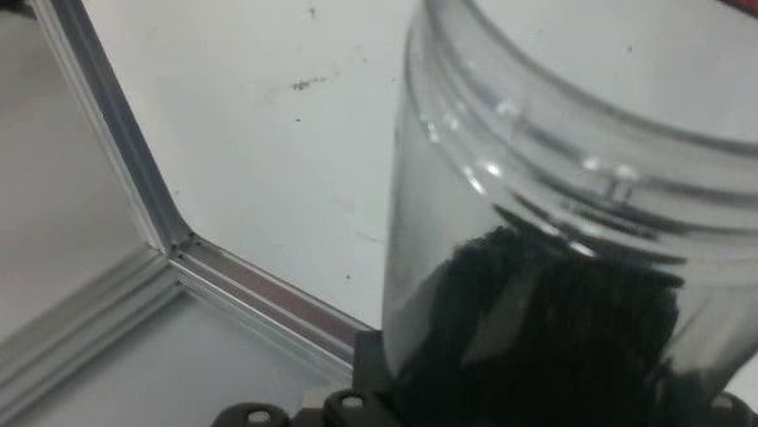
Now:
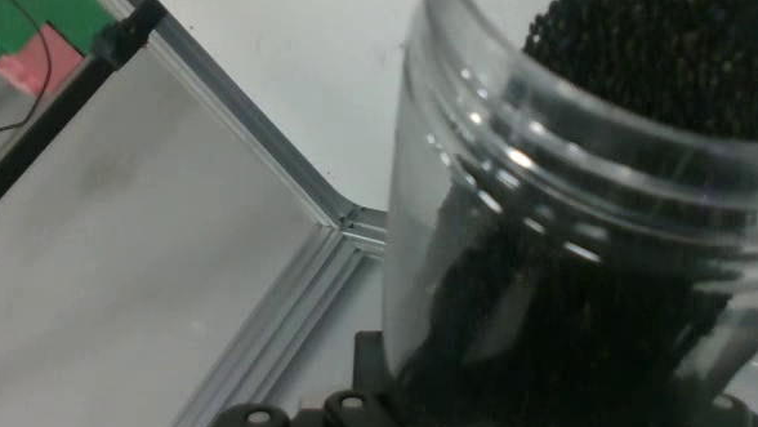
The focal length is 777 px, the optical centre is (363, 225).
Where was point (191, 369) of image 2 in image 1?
out of view
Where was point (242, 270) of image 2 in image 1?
[48, 266]
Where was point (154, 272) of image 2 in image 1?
out of view
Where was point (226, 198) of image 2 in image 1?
[57, 188]
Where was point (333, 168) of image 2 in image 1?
[183, 187]
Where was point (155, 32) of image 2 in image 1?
out of view
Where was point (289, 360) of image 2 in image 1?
[66, 373]
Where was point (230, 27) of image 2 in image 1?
[127, 11]
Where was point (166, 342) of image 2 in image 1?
out of view
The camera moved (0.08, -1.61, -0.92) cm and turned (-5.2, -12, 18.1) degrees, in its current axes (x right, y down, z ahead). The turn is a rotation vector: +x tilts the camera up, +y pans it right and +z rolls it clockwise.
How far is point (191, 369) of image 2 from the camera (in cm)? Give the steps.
Same point in image 1: out of view, so can't triangulate
Depth by eye ≈ 122.5 cm
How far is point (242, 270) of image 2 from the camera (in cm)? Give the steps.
Same point in image 1: (48, 266)
Lens distortion: small
Without the rotation = (48, 266) rotated by (5.2, 12, -18.1) degrees = (239, 261)
Parallax in y = 261 - 270 = -9 px, too small to triangulate
Depth by eye ≈ 132.9 cm
